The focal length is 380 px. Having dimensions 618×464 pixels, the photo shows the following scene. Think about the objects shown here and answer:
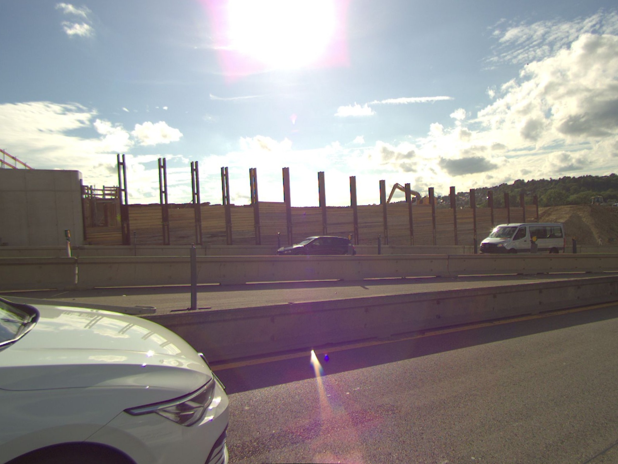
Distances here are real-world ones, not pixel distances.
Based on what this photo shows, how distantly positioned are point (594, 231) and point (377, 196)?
84.0 feet

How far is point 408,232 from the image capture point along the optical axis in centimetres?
3375

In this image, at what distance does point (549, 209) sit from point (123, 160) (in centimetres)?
4948

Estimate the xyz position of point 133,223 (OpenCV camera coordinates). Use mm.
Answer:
(-10020, -474, 21605)

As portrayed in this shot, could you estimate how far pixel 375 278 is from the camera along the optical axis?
12373mm

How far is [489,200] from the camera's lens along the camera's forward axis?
40.4 meters

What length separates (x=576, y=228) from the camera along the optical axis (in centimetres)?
4140

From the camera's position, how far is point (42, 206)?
1992cm

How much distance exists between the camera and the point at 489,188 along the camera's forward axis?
40.4 metres

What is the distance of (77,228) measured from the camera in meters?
20.8

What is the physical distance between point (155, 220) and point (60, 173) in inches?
207

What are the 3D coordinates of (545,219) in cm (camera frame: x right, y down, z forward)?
(2814, -147, 4537)

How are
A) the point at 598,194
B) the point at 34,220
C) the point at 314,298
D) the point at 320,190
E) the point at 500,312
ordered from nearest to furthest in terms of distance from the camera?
1. the point at 500,312
2. the point at 314,298
3. the point at 34,220
4. the point at 320,190
5. the point at 598,194

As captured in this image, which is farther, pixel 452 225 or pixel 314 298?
pixel 452 225

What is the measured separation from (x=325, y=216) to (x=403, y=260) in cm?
1556

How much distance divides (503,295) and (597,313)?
2.06 metres

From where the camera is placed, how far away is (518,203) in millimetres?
44106

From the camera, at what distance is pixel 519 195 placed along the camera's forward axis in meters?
44.0

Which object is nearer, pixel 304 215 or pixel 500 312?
pixel 500 312

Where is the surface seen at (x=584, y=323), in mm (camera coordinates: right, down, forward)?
(4796, 1526, 6639)

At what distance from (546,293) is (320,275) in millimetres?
6216

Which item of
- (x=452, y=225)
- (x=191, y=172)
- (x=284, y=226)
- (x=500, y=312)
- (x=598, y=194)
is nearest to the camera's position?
(x=500, y=312)

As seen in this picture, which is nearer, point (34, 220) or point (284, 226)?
point (34, 220)
